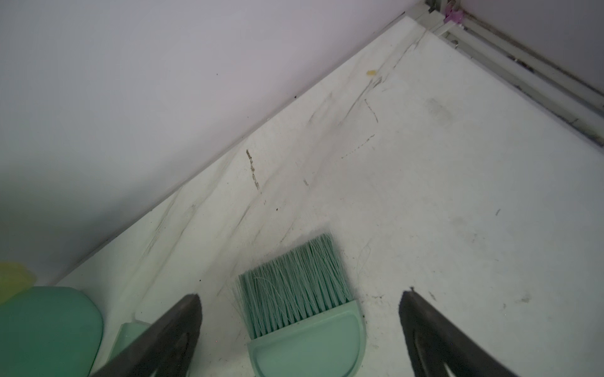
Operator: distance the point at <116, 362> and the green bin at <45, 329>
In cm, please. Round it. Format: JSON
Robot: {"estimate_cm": 40}
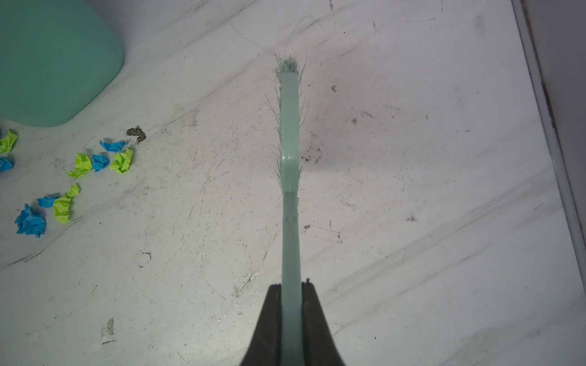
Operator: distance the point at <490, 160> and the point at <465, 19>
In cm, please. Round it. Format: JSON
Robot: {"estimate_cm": 21}
